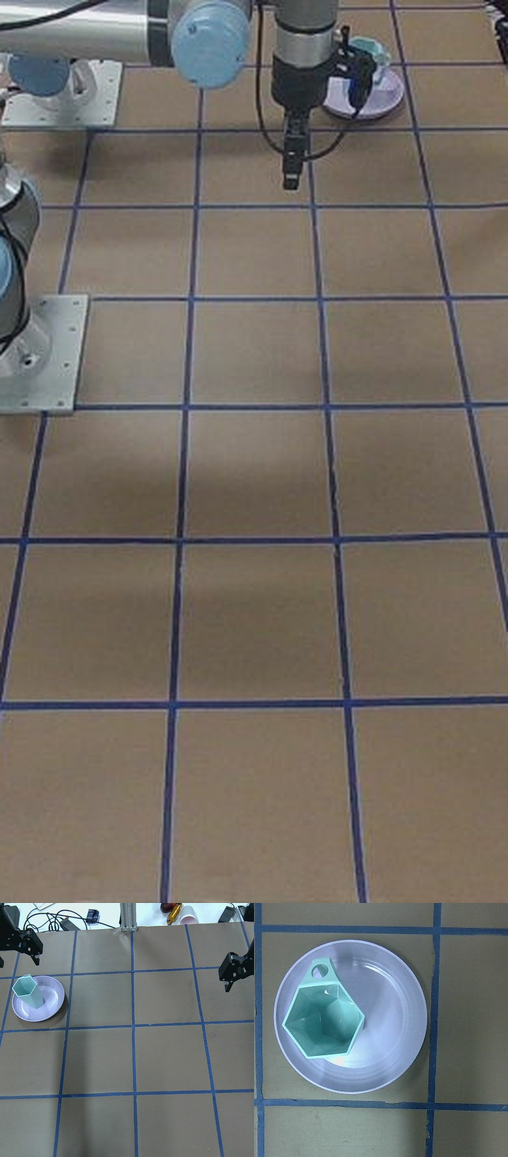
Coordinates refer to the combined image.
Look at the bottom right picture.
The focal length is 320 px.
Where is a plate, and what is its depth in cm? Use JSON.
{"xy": [393, 1029], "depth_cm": 44.2}
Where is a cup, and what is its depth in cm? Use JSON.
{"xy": [322, 1019], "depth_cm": 44.2}
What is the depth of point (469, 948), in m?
0.43
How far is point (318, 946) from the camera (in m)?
0.42
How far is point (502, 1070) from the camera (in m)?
0.45
